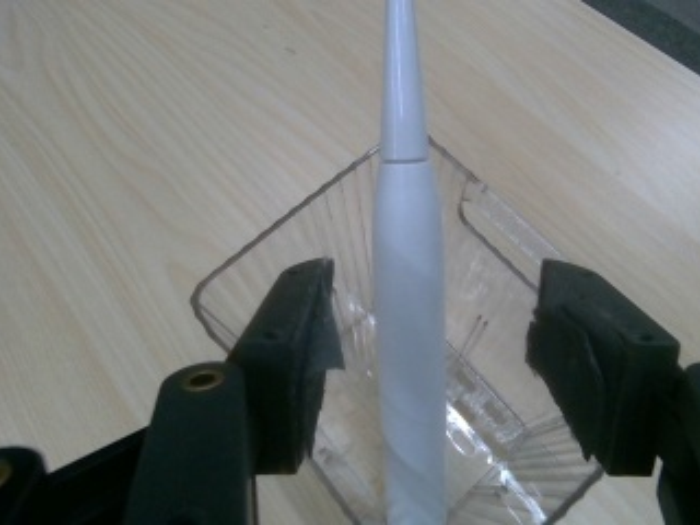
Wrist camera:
What's the distance to the long white plastic toothbrush at pixel (x=410, y=318) from the camera position, in m? 0.142
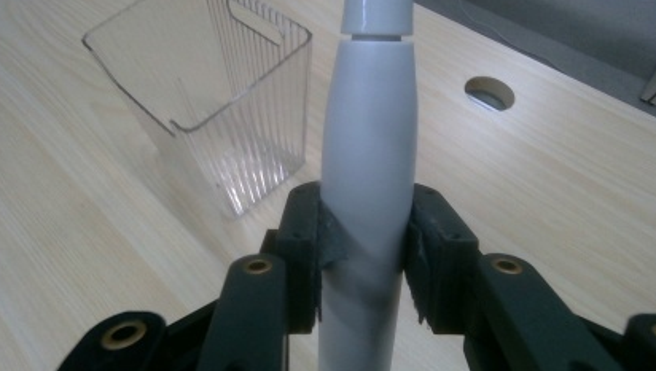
What's the distance to the bin at pixel (x=231, y=107) from the camera position, in m? 0.174
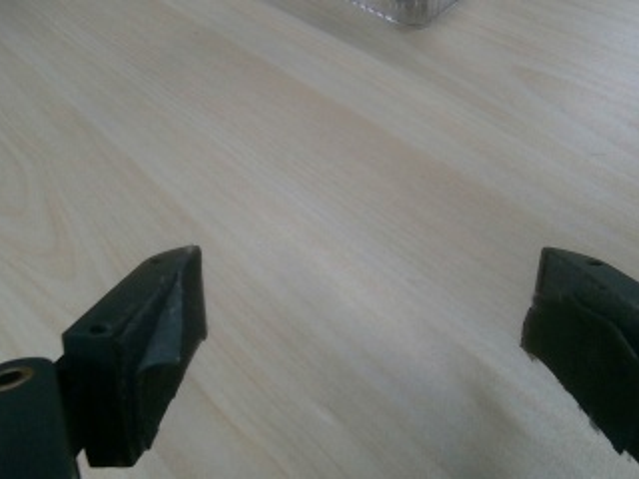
What's the distance to the surface at (x=278, y=70) from the camera position, in m? 0.208
